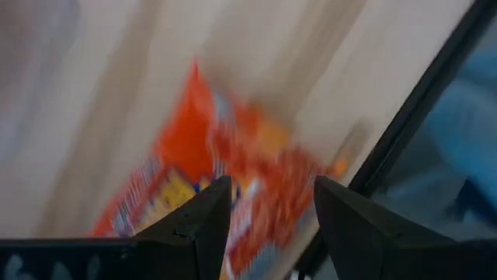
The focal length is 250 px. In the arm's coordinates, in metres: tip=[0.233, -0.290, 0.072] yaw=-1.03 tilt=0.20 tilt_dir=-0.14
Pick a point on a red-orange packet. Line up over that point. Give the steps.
Red-orange packet: at (271, 182)
Going straight down, the gripper lands at: (257, 158)
Offset right in the picture ≈ 0.009 m
Offset up in the picture ≈ -0.016 m
Picture right, in the arm's axes = (cos(yaw), sin(yaw)) = (cos(-1.03), sin(-1.03)) = (0.515, -0.857)
Picture up, in the arm's axes = (-sin(yaw), cos(yaw)) = (0.857, 0.515)
Move = offset right × picture right + offset up × picture up = 0.009 × (0.515, -0.857) + (-0.016) × (0.857, 0.515) = (-0.009, -0.016) m
Goal = tip + move = (0.233, -0.290) + (-0.009, -0.016) = (0.224, -0.306) m
Distance to move = √((-0.009)² + (-0.016)²) = 0.018 m
Lined up before moving (within 0.02 m)? 0.018 < 0.02, so yes
